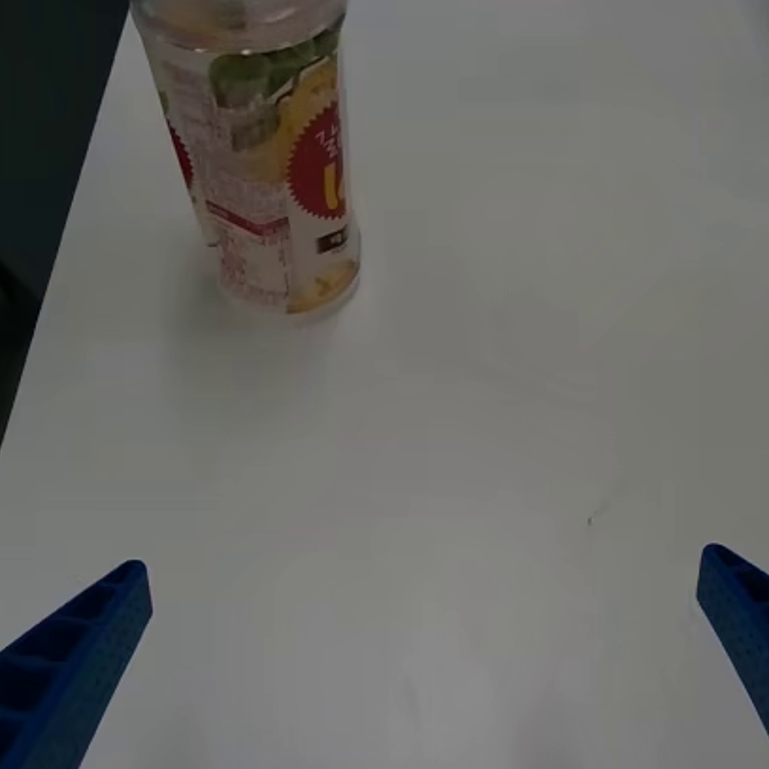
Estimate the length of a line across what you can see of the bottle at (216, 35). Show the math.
Actual span ≈ 5.8 cm
Opposite edges: (143, 39), (340, 29)
Span in the image = √((340 − 143)² + (39 − 29)²) = 197 px
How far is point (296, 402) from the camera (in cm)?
29.9
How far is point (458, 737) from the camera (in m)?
0.24
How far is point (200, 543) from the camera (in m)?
0.26
